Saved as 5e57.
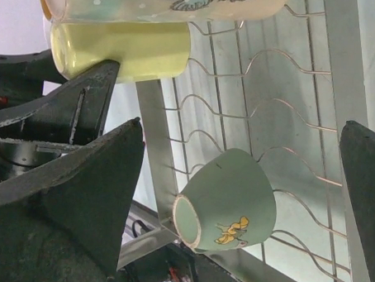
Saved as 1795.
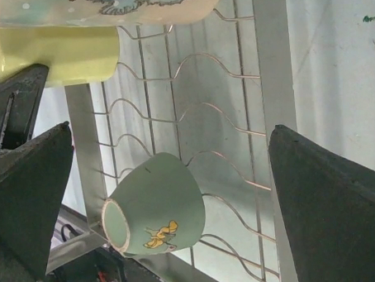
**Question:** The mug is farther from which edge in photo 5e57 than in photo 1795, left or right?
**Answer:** left

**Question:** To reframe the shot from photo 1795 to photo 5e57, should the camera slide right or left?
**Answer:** left

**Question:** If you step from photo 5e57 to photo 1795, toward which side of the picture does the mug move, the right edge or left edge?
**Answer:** left edge

